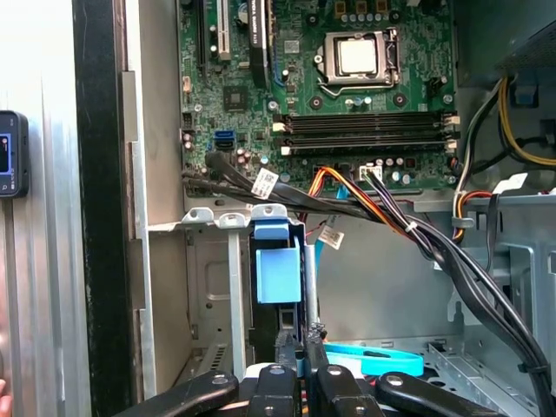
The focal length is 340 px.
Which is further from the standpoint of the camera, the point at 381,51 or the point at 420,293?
the point at 420,293

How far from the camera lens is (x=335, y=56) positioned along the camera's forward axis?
0.989ft

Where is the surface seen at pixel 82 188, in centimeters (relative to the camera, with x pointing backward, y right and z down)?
(-14.7, -8.4, -1.0)

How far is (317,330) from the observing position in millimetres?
173

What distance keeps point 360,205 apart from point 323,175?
38 millimetres

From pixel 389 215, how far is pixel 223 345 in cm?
18.8

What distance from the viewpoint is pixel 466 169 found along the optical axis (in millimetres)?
299

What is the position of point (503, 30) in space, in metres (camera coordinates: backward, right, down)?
(-0.252, 0.167, -0.135)

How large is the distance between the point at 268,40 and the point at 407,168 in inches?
6.30

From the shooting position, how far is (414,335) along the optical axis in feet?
1.076

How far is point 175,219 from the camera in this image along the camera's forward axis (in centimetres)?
28.1

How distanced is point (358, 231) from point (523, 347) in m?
0.157

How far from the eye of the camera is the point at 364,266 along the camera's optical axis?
12.85 inches

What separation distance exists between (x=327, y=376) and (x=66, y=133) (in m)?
0.327

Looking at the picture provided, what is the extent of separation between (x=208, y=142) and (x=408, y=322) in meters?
0.252

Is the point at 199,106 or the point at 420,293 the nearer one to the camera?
the point at 199,106

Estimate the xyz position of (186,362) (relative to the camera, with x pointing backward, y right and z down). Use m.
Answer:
(-0.282, -0.076, 0.124)

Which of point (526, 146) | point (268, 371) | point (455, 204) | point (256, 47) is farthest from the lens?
point (526, 146)

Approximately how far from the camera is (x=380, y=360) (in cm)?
17.2

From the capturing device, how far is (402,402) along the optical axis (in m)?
0.099

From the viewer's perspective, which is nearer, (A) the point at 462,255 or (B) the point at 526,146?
(A) the point at 462,255

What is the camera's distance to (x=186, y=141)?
0.298m

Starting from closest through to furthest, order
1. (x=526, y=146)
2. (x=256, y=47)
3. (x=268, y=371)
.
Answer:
(x=268, y=371) → (x=256, y=47) → (x=526, y=146)
